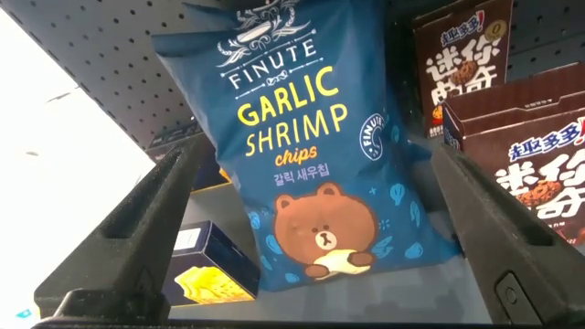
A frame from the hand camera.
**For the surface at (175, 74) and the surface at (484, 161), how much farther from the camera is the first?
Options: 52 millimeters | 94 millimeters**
52 millimeters

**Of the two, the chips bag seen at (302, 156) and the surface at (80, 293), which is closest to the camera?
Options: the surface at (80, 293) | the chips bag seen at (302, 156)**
the surface at (80, 293)

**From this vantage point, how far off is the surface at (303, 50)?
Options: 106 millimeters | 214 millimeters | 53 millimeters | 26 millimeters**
214 millimeters

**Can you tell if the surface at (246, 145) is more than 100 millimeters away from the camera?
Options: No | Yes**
Yes

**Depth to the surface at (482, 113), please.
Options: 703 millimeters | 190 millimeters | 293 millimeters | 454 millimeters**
190 millimeters

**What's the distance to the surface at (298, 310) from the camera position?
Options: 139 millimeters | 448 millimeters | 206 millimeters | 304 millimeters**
304 millimeters

